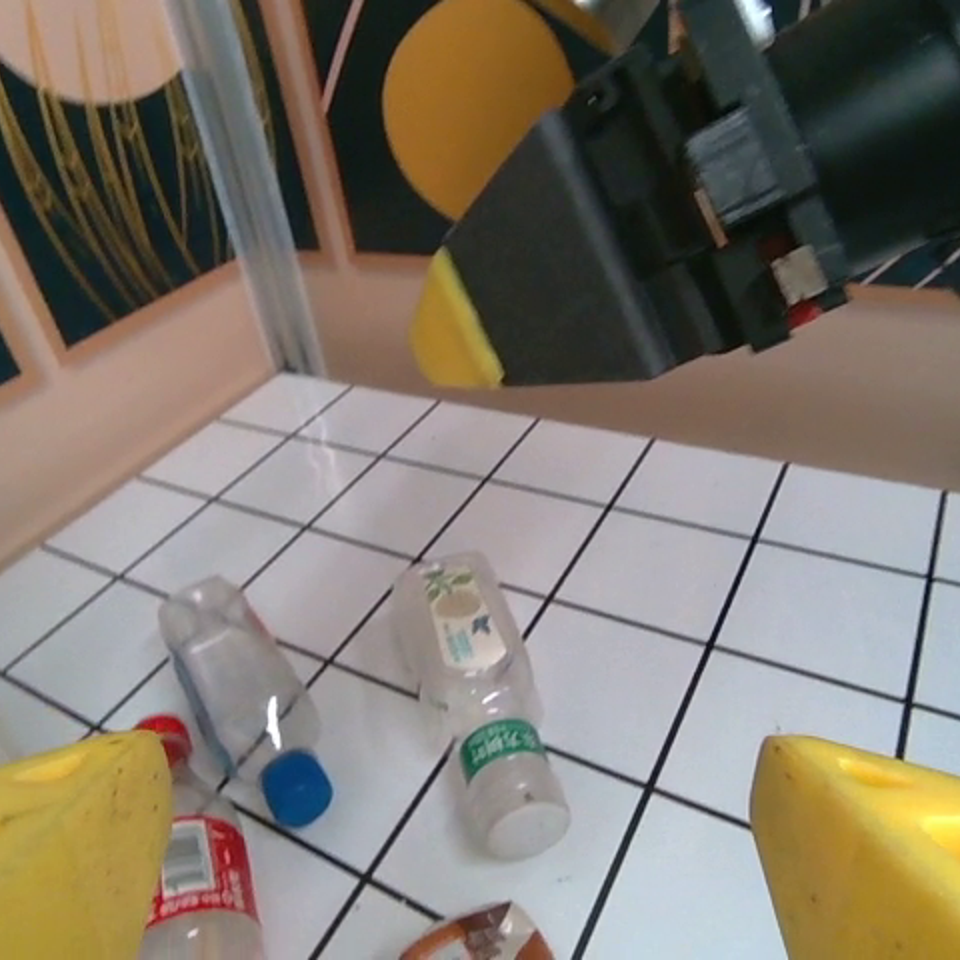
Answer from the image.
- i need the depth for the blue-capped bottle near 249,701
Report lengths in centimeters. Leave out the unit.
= 39.9
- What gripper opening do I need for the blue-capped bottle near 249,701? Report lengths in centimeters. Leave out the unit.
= 5.4
